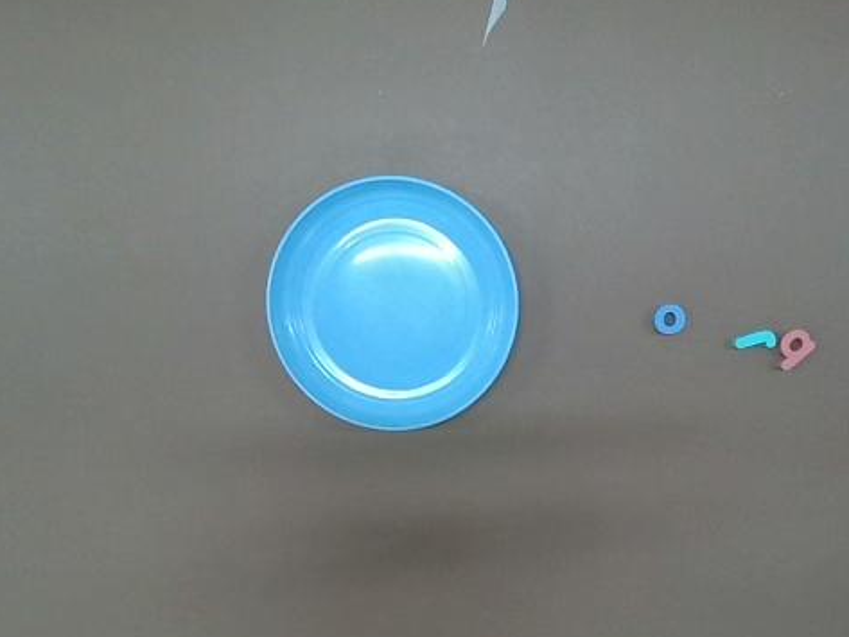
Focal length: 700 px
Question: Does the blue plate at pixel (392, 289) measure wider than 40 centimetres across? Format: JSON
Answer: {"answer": false}

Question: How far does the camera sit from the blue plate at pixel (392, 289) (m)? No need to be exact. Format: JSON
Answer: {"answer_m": 0.56}

